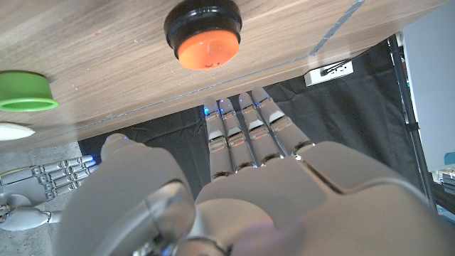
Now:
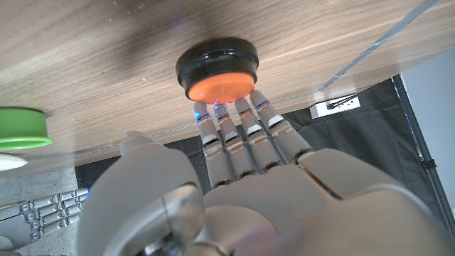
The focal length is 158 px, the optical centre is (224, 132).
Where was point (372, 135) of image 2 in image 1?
[362, 100]
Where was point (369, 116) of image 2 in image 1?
[361, 82]
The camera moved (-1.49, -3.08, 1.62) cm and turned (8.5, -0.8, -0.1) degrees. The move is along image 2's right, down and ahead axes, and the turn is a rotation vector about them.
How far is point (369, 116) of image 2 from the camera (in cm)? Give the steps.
Same point in image 1: (361, 82)
Lens distortion: small
Corrected for the turn = (361, 82) rotated by (-8.5, 0.8, 0.1) degrees = (360, 107)
Disparity in x = 360 − 369 = -9 px, too small to triangulate
Depth ≈ 58.4 cm
